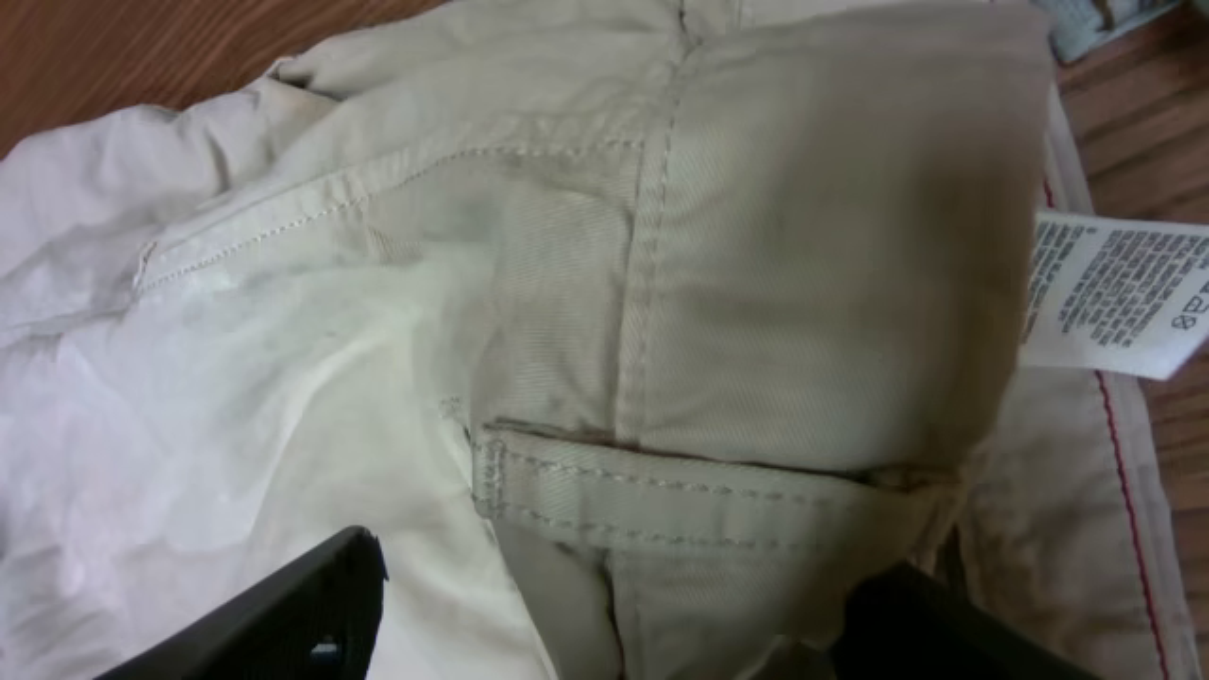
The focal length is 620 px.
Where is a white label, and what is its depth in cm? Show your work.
Pixel: (1119, 272)
Endpoints: (1111, 370), (1126, 221)
Apparent span = sqrt((1126 - 1111)**2 + (370 - 221)**2) = 150 px
Real span ~ 3.0 cm
Distance from the camera = focal length * real span / apparent span = 620 * 3.0 / 150 = 12.4 cm
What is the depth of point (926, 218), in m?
0.088
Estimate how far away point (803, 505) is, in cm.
8.4
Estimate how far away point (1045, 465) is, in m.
0.133
